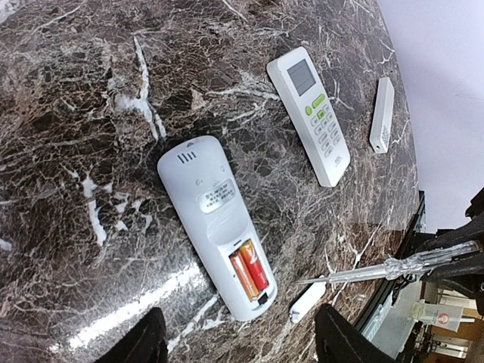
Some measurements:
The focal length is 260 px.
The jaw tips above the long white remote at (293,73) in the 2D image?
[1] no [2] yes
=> 1
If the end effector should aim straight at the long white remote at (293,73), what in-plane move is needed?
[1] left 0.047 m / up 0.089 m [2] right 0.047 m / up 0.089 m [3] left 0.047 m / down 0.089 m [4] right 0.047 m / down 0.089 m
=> 2
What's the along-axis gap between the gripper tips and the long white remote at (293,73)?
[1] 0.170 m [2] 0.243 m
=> 1
